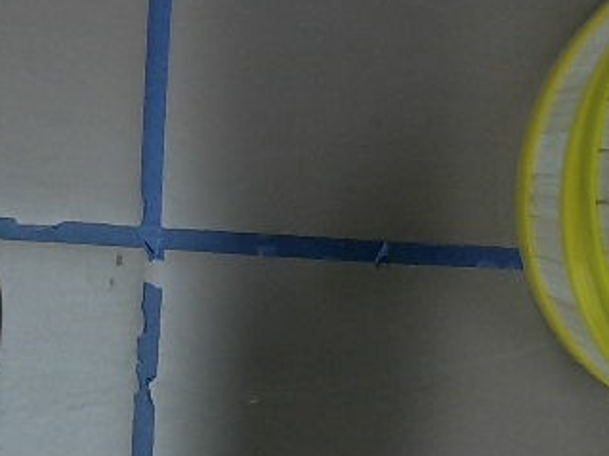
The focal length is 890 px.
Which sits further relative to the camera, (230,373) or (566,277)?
(230,373)

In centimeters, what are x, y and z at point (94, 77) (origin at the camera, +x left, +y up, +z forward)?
(9.5, 6.8, 39.7)

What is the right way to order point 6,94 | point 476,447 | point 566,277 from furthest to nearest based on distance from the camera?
point 476,447 > point 6,94 > point 566,277

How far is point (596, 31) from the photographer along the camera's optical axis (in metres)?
0.387

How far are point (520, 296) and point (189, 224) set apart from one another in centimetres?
15.6

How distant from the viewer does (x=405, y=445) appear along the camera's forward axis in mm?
422

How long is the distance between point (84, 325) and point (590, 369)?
229 millimetres

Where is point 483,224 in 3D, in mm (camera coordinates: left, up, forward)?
(-81, 1, 416)

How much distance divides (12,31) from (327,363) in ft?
0.687

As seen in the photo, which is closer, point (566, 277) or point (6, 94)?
point (566, 277)

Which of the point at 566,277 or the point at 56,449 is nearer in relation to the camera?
the point at 566,277

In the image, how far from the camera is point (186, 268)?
407 millimetres

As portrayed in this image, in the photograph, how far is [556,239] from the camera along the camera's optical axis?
1.215ft

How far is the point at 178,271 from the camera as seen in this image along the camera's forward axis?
1.336 ft

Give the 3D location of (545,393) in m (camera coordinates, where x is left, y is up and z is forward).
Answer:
(-0.112, -0.078, 0.425)

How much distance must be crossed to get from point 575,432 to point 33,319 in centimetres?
26.1

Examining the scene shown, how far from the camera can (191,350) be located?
411mm

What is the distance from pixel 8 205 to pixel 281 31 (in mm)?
147

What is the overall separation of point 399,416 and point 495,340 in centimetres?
5.7

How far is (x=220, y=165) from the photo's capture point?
405mm

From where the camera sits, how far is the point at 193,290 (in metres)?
0.409

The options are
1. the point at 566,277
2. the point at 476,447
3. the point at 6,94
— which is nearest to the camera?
the point at 566,277

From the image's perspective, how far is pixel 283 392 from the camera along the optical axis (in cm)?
41.6
